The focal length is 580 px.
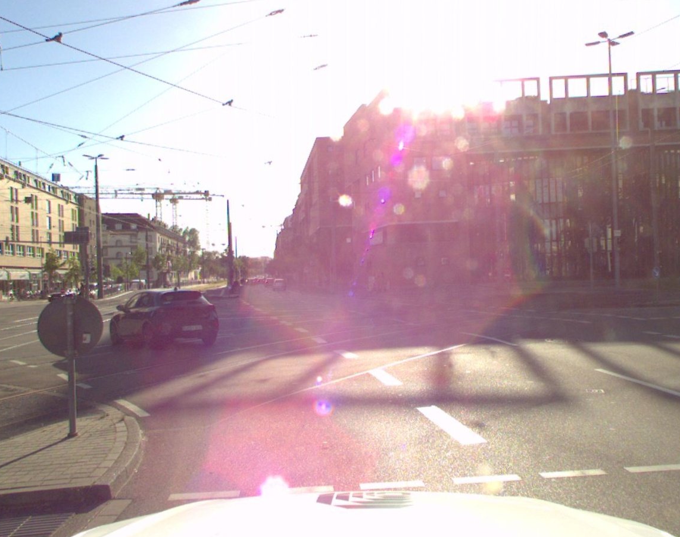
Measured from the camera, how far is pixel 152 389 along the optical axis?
877cm

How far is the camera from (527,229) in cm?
6094

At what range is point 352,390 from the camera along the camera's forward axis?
25.1 ft

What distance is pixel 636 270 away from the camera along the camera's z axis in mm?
52058

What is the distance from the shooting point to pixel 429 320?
1899 cm

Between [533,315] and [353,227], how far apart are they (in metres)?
55.8

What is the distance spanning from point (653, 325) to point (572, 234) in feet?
136

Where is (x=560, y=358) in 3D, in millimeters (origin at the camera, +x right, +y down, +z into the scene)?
(3795, 1518, 9767)

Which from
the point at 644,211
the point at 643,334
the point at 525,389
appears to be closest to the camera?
the point at 525,389

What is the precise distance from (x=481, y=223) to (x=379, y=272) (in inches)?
482

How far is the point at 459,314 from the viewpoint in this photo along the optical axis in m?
20.7

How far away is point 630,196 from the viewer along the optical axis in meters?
52.9

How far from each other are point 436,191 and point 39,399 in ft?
168

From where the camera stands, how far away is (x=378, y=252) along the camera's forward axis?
62.3 meters

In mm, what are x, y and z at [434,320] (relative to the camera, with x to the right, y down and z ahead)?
(3167, 1671, 18750)

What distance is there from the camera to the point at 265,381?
8.73 metres

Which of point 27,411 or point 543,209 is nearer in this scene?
point 27,411

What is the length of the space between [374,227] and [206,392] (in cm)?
5616

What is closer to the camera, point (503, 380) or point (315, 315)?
point (503, 380)

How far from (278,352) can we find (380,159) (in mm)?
49946

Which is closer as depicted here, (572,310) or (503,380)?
(503,380)

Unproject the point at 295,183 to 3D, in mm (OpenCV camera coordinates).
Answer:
(-1875, -3693, 25603)

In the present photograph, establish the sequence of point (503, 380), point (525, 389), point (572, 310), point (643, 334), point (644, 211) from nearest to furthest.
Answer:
point (525, 389) → point (503, 380) → point (643, 334) → point (572, 310) → point (644, 211)
